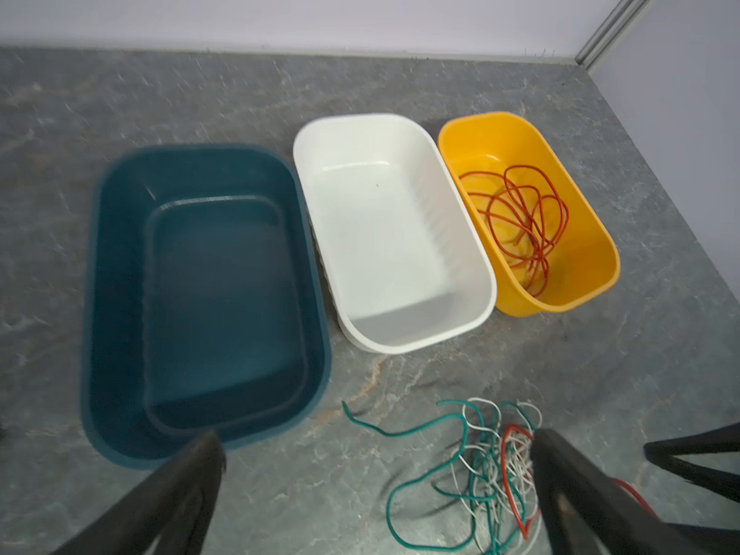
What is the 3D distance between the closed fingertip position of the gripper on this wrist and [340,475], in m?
0.217

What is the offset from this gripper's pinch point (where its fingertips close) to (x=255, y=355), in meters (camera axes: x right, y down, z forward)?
(-0.106, 0.018, 0.197)

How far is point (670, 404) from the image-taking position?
1.273 ft

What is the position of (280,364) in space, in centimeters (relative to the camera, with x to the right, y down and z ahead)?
(-8.4, 7.6, 29.3)

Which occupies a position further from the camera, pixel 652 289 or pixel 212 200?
pixel 652 289

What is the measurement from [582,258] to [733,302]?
0.316m

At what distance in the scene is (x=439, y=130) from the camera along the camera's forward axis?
46.5 centimetres

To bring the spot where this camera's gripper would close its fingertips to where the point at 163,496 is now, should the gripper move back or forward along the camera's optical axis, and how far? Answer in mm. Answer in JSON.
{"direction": "back", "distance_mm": 23}

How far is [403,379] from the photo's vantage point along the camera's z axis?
32.0cm

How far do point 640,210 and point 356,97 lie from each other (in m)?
0.488

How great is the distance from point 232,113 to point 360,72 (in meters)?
0.205

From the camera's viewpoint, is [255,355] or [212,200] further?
[212,200]

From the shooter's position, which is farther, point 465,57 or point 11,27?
point 465,57

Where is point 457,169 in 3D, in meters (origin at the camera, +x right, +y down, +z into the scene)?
(0.124, -0.143, 0.438)

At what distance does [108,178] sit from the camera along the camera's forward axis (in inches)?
10.07

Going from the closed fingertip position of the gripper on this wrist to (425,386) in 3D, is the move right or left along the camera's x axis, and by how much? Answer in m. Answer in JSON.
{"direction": "right", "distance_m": 0.058}

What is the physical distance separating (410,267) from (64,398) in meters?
0.331

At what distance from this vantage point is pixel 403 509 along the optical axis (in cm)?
28.0

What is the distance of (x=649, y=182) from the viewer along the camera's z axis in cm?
54.5

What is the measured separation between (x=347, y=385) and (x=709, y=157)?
2.327 ft

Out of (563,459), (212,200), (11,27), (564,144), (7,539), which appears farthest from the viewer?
(564,144)

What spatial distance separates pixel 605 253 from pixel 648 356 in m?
0.151

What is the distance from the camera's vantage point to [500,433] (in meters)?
0.325

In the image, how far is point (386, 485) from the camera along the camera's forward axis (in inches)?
11.16

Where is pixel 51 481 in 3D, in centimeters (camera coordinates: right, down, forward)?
(-23.7, 14.1, 23.4)

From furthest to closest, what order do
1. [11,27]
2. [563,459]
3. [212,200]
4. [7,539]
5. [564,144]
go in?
[564,144] → [11,27] → [212,200] → [7,539] → [563,459]

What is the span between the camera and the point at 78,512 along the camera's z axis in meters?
0.231
